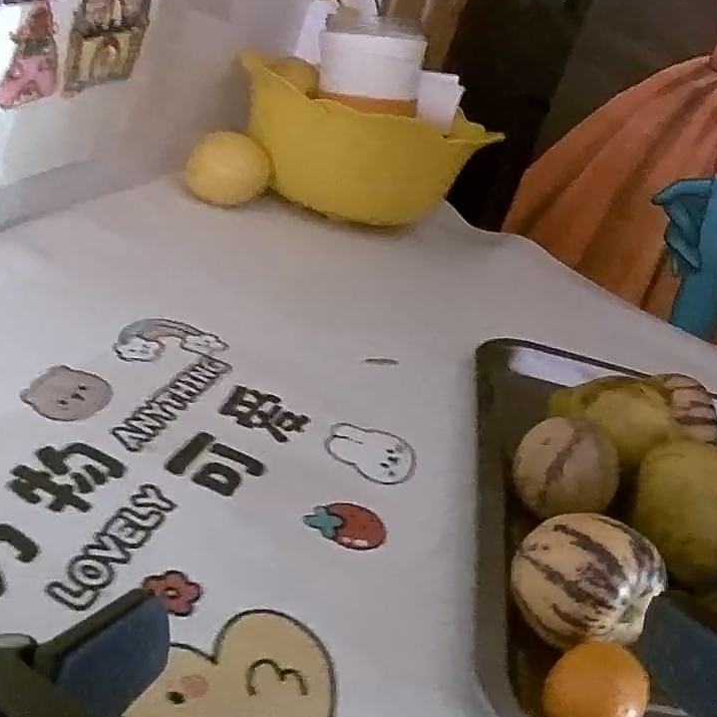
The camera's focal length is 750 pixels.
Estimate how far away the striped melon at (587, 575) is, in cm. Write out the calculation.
Actual size ≈ 4.6 cm
Edges: (551, 644), (616, 521)
Apparent size = √((616 - 551)² + (644 - 521)²) = 139 px
Depth = focal length · actual size / apparent size = 750 · 4.6 / 139 = 24.8 cm
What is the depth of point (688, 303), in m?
0.881
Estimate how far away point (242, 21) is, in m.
0.522
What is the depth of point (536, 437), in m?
0.322
